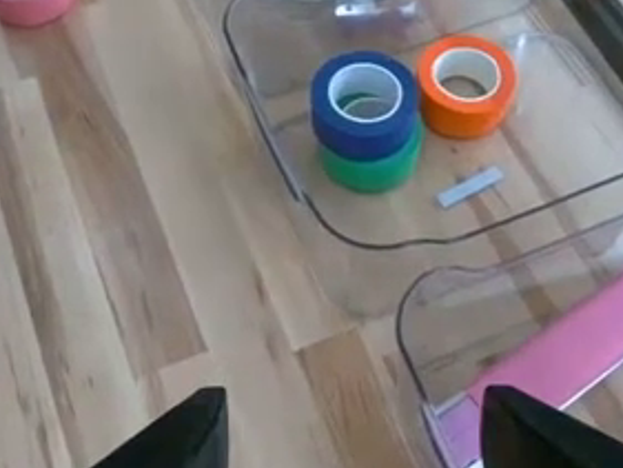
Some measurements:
Guess how far the surface at (x=566, y=41) is from the lens.
509 millimetres
Compare the surface at (x=397, y=258) with the surface at (x=375, y=45): which one is closer to the camera?
the surface at (x=397, y=258)
I'd like to know which is nearer the camera: the surface at (x=287, y=209) or the surface at (x=202, y=400).
the surface at (x=202, y=400)
